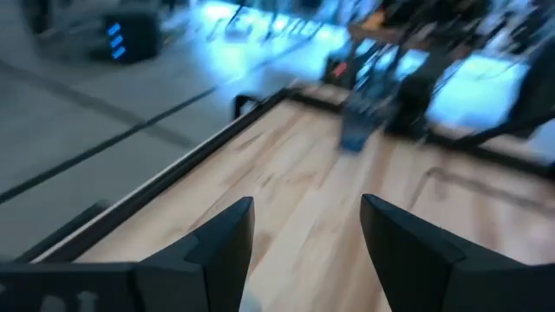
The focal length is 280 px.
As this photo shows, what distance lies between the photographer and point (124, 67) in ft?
9.99

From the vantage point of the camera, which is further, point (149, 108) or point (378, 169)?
point (149, 108)

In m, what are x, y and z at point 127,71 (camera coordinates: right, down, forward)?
(-1.636, -0.932, 2.971)

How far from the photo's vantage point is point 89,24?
3.01 m

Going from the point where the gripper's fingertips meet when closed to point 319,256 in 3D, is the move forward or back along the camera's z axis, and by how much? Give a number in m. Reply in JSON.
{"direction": "forward", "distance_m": 0.336}

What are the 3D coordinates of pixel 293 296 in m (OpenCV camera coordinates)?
(0.018, 0.192, 0.389)

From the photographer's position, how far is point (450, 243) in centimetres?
6.6

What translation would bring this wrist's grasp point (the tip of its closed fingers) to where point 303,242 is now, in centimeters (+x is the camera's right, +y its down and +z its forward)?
(2.7, 11.9, 35.5)

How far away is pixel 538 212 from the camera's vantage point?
0.59 meters

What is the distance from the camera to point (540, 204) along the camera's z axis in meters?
0.61

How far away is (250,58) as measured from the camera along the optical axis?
3.63 meters

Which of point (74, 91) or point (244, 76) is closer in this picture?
point (74, 91)

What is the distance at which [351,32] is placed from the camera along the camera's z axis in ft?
6.54

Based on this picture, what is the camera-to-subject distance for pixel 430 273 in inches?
2.50

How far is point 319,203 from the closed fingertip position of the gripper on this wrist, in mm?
441

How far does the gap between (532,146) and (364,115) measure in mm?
518

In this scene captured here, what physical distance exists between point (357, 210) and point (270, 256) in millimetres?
199

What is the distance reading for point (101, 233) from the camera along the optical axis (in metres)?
0.43

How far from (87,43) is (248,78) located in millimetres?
1836

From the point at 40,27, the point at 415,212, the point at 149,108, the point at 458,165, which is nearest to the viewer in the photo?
the point at 415,212

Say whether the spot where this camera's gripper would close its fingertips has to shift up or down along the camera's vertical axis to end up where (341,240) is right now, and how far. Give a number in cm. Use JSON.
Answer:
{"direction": "down", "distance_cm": 11.9}

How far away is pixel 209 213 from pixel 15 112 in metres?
2.61

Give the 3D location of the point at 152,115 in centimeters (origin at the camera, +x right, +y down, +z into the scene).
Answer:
(-105.3, -35.4, 229.7)

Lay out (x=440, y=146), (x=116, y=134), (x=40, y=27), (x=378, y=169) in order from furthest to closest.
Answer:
1. (x=40, y=27)
2. (x=116, y=134)
3. (x=440, y=146)
4. (x=378, y=169)

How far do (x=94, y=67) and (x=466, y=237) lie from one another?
357.1 cm

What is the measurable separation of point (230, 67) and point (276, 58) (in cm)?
74.0

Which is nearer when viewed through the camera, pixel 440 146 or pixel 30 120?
pixel 440 146
